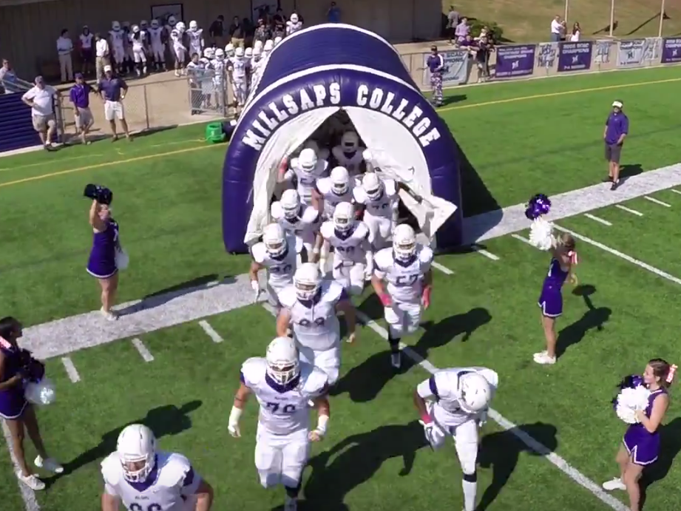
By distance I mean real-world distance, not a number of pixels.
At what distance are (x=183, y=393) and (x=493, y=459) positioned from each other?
136 inches

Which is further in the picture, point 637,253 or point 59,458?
point 637,253

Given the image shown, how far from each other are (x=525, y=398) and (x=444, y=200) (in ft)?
13.2

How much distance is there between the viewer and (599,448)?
8.55 metres

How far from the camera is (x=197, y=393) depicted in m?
9.45

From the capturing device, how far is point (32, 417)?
25.6 feet

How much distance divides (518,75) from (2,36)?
50.5 ft

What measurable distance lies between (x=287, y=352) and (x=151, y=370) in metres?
3.90

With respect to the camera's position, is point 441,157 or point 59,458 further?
point 441,157

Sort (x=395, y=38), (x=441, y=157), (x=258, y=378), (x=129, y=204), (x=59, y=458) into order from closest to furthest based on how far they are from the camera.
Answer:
(x=258, y=378)
(x=59, y=458)
(x=441, y=157)
(x=129, y=204)
(x=395, y=38)

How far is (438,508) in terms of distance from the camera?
25.4 ft

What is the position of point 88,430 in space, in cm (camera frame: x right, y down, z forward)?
(-259, 180, 885)

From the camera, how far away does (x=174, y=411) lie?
9148mm

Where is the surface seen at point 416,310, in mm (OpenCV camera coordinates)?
(850, 610, 9450)

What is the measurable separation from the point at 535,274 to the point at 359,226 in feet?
10.9

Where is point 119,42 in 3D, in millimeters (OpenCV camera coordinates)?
(-6615, -6381, 25752)

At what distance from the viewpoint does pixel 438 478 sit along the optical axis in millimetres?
8125

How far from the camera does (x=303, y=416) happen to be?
6896 mm

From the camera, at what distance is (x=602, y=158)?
1772cm

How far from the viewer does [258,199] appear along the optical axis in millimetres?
12244

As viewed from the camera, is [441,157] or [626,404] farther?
[441,157]

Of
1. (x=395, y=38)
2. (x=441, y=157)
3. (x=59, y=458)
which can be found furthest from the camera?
(x=395, y=38)

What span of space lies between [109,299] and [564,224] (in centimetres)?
748
